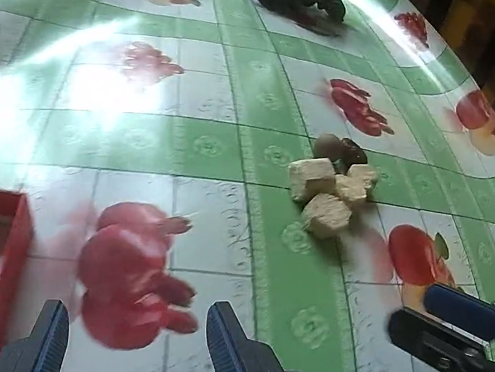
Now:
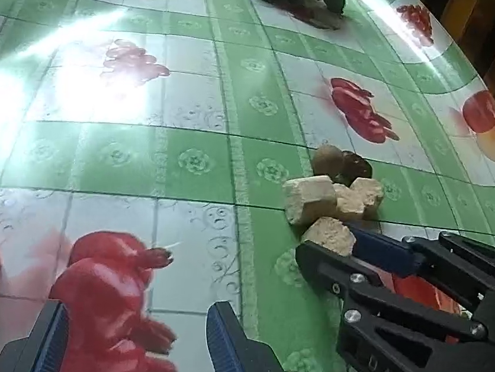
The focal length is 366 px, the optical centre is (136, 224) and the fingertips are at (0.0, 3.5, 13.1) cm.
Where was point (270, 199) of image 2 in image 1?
[276, 180]
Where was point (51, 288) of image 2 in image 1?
[81, 249]
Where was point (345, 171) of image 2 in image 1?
[343, 157]
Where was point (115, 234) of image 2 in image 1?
[138, 205]
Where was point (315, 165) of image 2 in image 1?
[316, 151]
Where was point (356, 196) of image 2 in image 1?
[355, 183]
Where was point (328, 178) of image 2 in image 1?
[328, 161]
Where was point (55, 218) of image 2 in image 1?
[85, 191]
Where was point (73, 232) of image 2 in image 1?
[101, 203]
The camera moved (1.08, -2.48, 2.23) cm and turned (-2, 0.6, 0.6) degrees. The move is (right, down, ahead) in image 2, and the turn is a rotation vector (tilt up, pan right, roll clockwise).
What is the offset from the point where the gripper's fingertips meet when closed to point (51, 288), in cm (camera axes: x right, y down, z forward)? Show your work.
In image 1: (81, 249)
Lens distortion: small
Corrected for the turn = (81, 249) rotated by (2, -0.6, -0.6) degrees = (77, 237)
Parallax in y = 237 - 288 = -51 px
Pixels from centre = 237 - 224 = 13 px
Depth = (focal length · move down - pixels from centre · move ahead) / parallax = (366 · (-2.48) - 13 · 2.23) / (-51) = (-907.68 - 28.99) / (-51) = -936.67 / (-51) = 18.4 cm
Right of the camera ≈ -4.4 cm
Down from the camera ≈ 3.3 cm
Offset = (right, down, depth) - fingertips = (-4.4, 3.3, 18.4) - (0.0, 3.5, 13.1) = (-4.4, -0.2, 5.3) cm
Would the fingertips close on that exact spot? no
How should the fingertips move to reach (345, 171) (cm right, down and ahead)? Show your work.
In image 1: (343, 157)
Lens distortion: too large to triangulate
Depth ≈ 22.0 cm
Right of the camera ≈ 14.4 cm
Down from the camera ≈ -3.7 cm
Offset = (right, down, depth) - fingertips = (14.4, -3.7, 22.0) - (0.0, 3.5, 13.1) = (14.4, -7.2, 8.9) cm
Would the fingertips close on that exact spot? no
